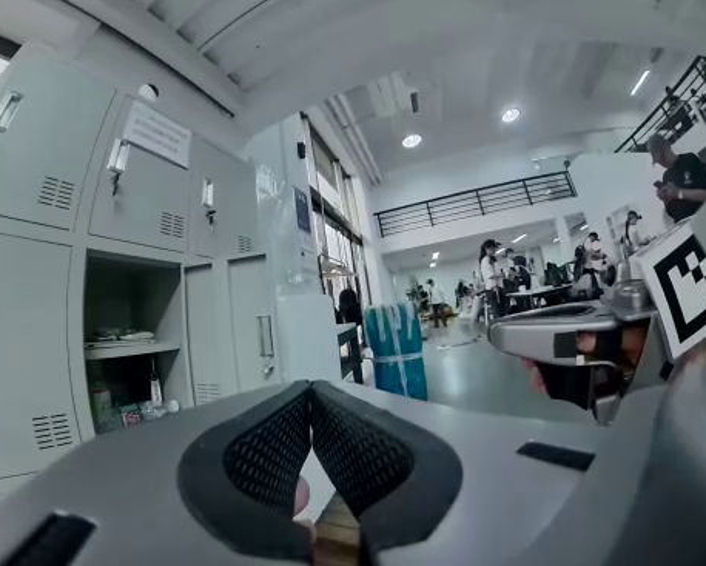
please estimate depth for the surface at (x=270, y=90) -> The camera is 1280 mm from the surface at (x=270, y=90).
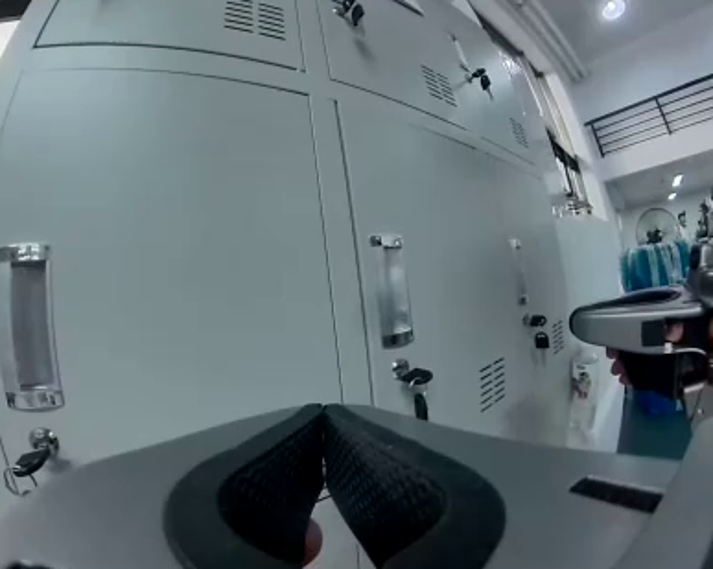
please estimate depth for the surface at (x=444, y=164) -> The camera is 344 mm from the surface at (x=444, y=164).
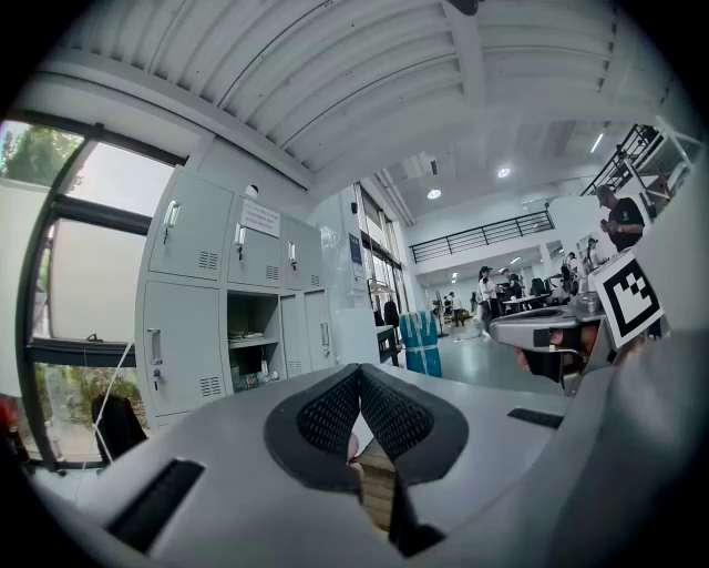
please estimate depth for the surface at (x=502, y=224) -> The camera is 4832 mm from the surface at (x=502, y=224).
